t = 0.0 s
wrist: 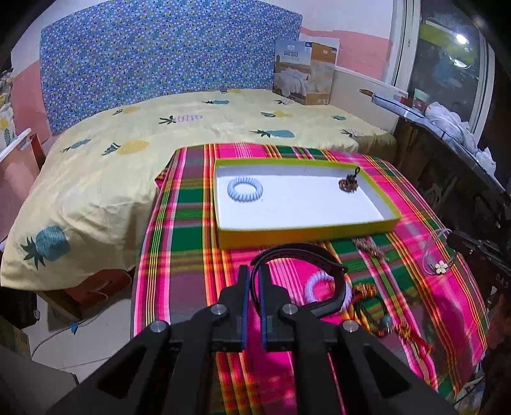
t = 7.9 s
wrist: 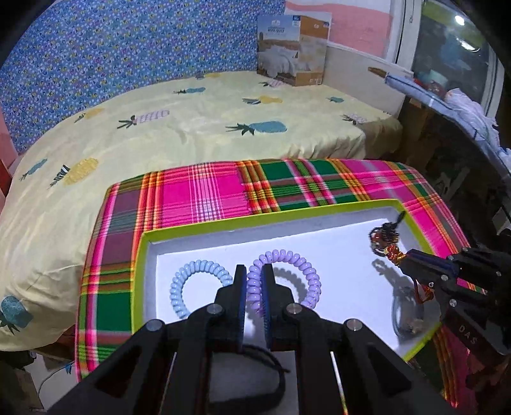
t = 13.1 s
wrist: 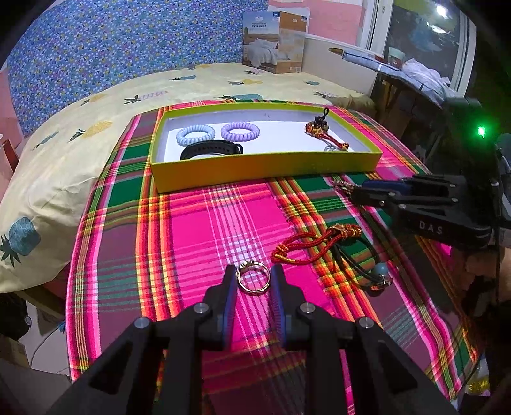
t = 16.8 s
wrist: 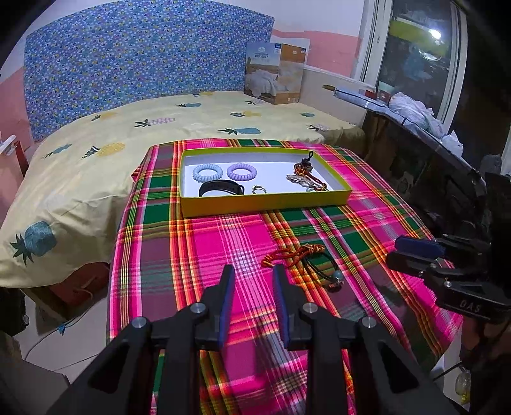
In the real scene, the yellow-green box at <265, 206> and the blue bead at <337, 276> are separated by 0.135 metres, point to point.
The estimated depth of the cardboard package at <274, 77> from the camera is 1.159 metres.
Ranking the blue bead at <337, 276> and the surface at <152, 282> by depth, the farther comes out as the blue bead at <337, 276>.
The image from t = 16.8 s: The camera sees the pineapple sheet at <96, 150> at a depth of 0.511 metres.
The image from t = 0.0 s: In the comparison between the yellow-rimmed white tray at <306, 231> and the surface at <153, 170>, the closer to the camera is the yellow-rimmed white tray at <306, 231>.
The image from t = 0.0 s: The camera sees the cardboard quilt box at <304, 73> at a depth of 1.077 metres.
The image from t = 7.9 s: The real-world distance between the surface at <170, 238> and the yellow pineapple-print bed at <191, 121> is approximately 0.501 metres.
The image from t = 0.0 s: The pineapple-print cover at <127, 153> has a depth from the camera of 0.496 metres.
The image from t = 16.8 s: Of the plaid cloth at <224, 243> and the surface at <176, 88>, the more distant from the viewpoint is the surface at <176, 88>.
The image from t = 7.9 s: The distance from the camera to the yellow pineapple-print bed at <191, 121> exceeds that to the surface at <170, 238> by 0.372 metres.
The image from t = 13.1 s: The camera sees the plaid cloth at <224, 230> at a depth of 0.152 metres.
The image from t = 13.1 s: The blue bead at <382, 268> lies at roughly 0.129 metres from the camera.
